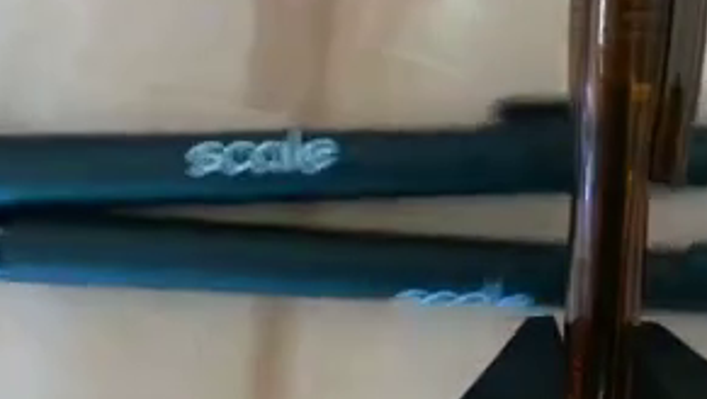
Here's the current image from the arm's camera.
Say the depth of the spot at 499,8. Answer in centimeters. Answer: The depth is 11.3 centimeters.
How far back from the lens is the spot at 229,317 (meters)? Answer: I'd say 0.122 meters.
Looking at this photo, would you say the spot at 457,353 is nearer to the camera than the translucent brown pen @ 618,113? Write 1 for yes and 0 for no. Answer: 0
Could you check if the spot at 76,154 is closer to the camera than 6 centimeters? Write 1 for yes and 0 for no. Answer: 0
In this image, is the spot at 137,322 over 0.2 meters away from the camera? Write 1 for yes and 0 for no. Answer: 0
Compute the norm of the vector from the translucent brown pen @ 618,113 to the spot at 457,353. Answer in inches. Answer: Around 1.9 inches.
